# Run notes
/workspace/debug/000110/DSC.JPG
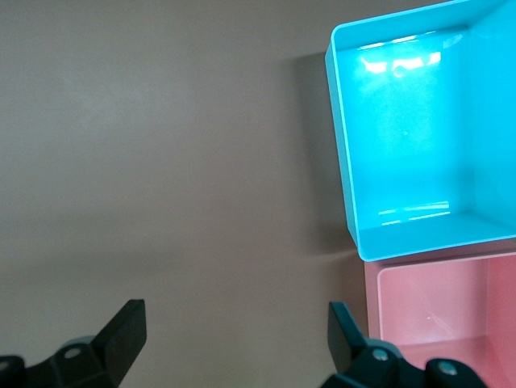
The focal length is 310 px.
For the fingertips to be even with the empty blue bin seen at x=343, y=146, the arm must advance 29.2 centimeters.
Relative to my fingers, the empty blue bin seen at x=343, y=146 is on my right.
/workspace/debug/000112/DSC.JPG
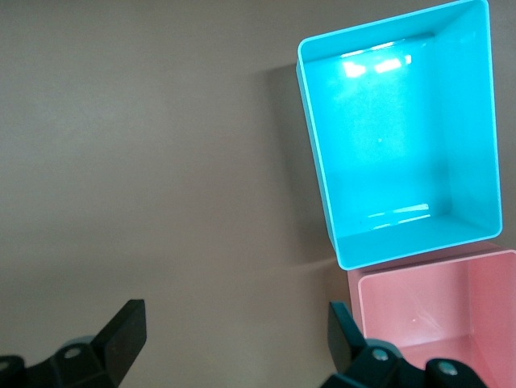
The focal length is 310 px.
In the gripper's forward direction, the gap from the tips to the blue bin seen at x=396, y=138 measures 36.2 centimeters.
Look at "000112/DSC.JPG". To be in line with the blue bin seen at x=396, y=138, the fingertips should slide 23.9 centimeters right.
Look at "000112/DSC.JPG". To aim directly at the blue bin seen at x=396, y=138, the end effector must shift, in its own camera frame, up.
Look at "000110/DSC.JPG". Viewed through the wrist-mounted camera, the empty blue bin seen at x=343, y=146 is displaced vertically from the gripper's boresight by 9.7 centimeters up.
